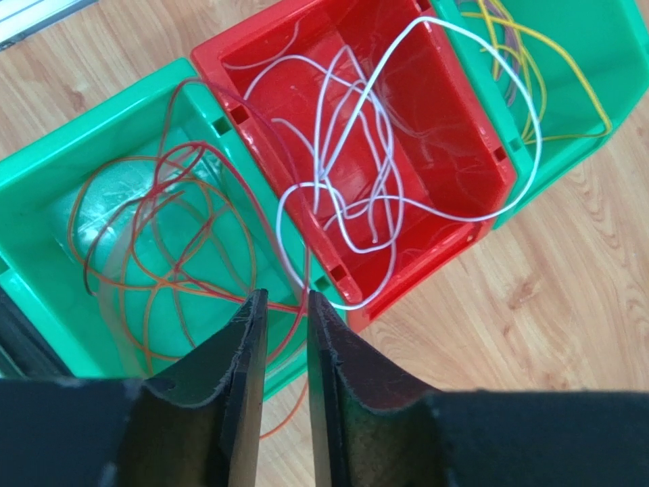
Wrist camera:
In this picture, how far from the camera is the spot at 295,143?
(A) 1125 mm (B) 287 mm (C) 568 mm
(B)
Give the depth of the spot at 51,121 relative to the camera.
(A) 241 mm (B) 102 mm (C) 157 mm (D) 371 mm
(A)
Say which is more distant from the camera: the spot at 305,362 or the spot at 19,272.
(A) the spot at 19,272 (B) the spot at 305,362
(B)
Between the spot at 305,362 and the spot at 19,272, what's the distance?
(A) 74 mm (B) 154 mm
(B)
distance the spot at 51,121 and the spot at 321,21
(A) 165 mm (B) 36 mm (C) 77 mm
(A)
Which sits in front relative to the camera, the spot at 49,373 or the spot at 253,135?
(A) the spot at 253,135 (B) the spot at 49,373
(A)
